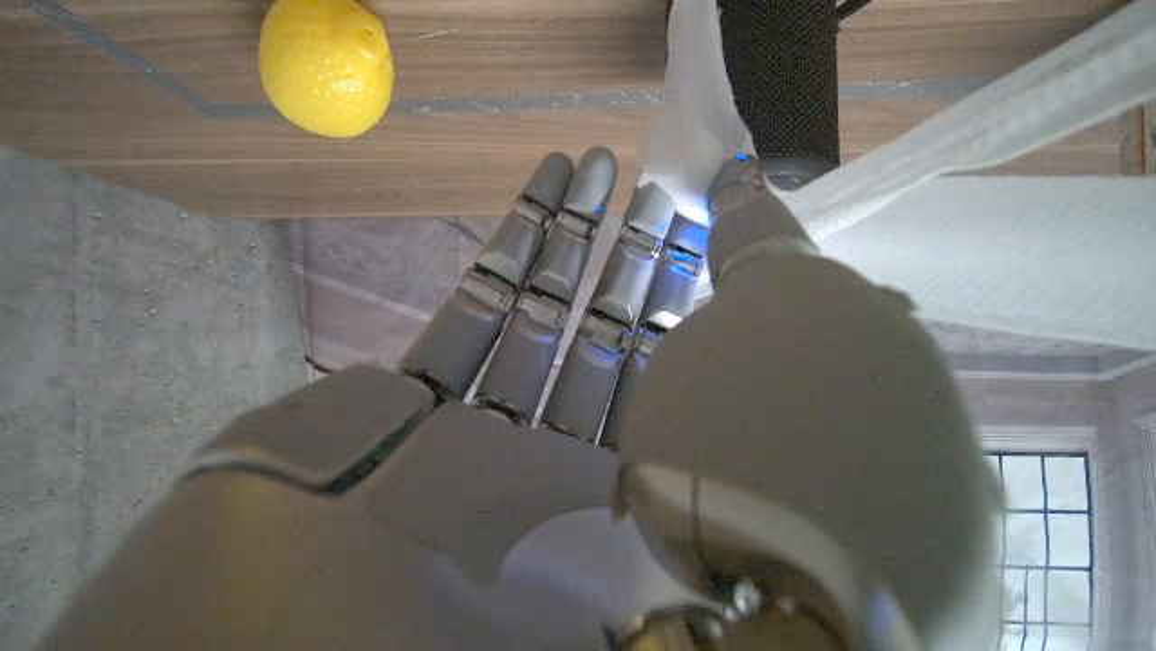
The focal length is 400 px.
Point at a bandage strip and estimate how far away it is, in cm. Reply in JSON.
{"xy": [696, 91], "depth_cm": 11.9}
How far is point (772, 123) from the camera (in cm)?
16.7
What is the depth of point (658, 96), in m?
0.287
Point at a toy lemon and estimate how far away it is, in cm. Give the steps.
Position in the image: (326, 64)
Edge pixels: (259, 69), (392, 69)
Apparent size = 392 - 259 = 133 px
Physical size ≈ 6.3 cm
Depth = focal length × physical size / apparent size = 400 × 6.3 / 133 = 18.9 cm
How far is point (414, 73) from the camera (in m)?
0.257
